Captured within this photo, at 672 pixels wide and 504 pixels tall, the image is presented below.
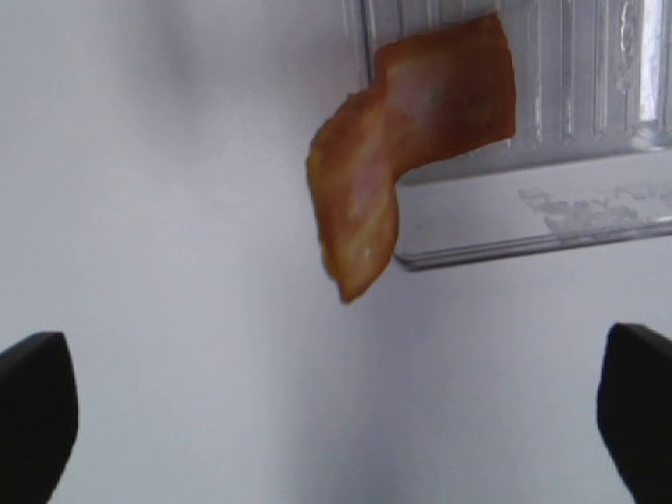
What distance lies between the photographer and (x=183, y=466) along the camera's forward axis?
0.926 feet

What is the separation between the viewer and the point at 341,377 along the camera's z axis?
0.268m

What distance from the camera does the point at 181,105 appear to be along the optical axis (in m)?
0.220

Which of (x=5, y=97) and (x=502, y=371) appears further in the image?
(x=502, y=371)

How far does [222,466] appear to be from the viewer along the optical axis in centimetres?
28.3

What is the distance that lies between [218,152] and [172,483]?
14.7 centimetres

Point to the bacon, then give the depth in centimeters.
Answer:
(413, 139), 21.9 centimeters

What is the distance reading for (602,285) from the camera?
0.256 meters

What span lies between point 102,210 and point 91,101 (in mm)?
39

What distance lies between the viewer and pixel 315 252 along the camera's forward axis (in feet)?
0.802

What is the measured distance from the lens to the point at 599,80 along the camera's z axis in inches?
8.77

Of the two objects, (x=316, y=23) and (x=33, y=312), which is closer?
(x=316, y=23)

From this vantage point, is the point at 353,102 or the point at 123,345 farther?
the point at 123,345

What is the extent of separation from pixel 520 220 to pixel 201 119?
12.2 centimetres

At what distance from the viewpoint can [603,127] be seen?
9.05 inches

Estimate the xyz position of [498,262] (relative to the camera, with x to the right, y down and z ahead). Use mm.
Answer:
(62, 4, 250)

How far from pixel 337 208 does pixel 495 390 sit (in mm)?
157

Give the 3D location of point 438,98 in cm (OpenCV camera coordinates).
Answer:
(3.4, -5.1, 21.6)
